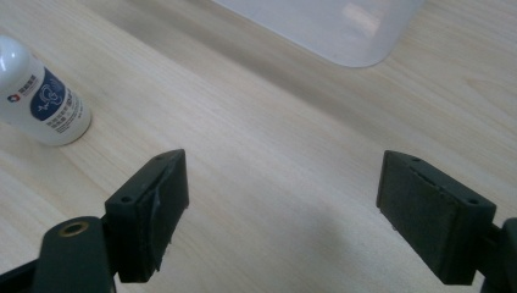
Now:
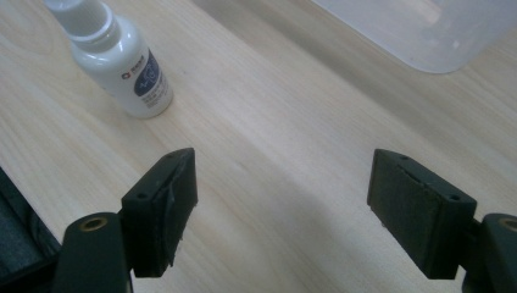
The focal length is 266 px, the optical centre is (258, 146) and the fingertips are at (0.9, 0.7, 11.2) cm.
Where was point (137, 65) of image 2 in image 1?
[27, 86]
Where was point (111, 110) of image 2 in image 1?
[21, 141]
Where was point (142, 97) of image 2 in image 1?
[45, 121]
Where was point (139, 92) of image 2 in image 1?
[40, 115]
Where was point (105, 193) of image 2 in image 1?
[11, 233]
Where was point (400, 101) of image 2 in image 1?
[328, 98]
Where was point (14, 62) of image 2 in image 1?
out of view
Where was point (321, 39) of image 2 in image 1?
[245, 47]
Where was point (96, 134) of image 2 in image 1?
[4, 169]
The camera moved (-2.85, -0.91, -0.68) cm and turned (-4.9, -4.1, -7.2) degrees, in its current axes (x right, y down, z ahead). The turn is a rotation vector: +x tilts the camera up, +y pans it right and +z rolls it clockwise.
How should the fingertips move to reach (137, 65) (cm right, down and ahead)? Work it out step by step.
Same point in image 1: (27, 86)
Lens distortion: small
Corrected for the turn = (27, 86) rotated by (4.9, 4.1, 7.2) degrees = (63, 39)
Shift in x = 63 - 137 = -74 px
Pixels from centre = 63 - 258 = -195 px
Depth = (focal length * move right - pixels from centre * move ahead) / shift = (266 * (-2.85) - (-195) * (-0.68)) / (-74) = (-758.1 - 132.6) / (-74) = -890.7 / (-74) = 12.0 cm
Right of the camera = (x - centre x) * depth / focal length = (137 - 258) * 12.0 / 266 = -5.5 cm
Down from the camera = (y - centre y) * depth / focal length = (65 - 146) * 12.0 / 266 = -3.7 cm
From the fingertips = (right, down, depth) - fingertips = (-5.5, -3.7, 12.0) - (0.9, 0.7, 11.2) = (-6.4, -4.4, 0.8) cm
Would the fingertips close on that exact spot? no
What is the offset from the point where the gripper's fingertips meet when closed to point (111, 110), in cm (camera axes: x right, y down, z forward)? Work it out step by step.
Same point in image 1: (21, 141)
Lens distortion: small
Corrected for the turn = (21, 141) rotated by (4.9, 4.1, 7.2) degrees = (55, 92)
Shift in x = 55 - 111 = -56 px
Pixels from centre = 55 - 258 = -203 px
Depth = (focal length * move right - pixels from centre * move ahead) / shift = (266 * (-2.85) - (-203) * (-0.68)) / (-56) = (-758.1 - 138.04) / (-56) = -896.14 / (-56) = 16.0 cm
Right of the camera = (x - centre x) * depth / focal length = (111 - 258) * 16.0 / 266 = -8.8 cm
Down from the camera = (y - centre y) * depth / focal length = (110 - 146) * 16.0 / 266 = -2.2 cm
From the fingertips = (right, down, depth) - fingertips = (-8.8, -2.2, 16.0) - (0.9, 0.7, 11.2) = (-9.7, -2.9, 4.8) cm
Would the fingertips close on that exact spot? no
